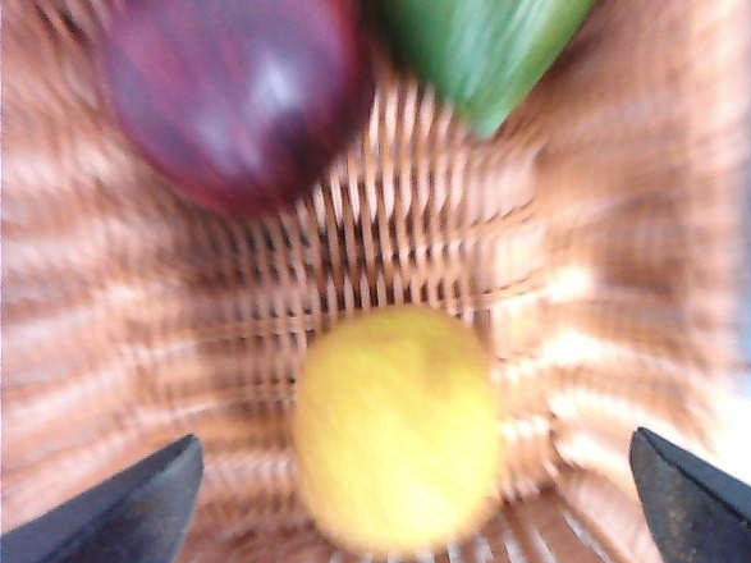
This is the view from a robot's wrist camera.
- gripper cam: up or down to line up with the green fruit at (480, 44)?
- Up.
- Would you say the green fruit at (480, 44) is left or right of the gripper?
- Right.
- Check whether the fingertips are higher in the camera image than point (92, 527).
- Yes.
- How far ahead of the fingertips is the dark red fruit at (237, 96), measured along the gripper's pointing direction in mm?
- 16 millimetres.
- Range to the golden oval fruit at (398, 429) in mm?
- 140 millimetres.
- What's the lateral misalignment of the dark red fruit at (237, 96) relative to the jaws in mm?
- Left: 36 millimetres.
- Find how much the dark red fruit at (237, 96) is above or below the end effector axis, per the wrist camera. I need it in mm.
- Up: 70 millimetres.
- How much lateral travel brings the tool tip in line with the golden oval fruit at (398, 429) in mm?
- Left: 6 millimetres.
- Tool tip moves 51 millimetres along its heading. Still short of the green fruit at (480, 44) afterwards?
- No.
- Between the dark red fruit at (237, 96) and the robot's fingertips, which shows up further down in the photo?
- The robot's fingertips.
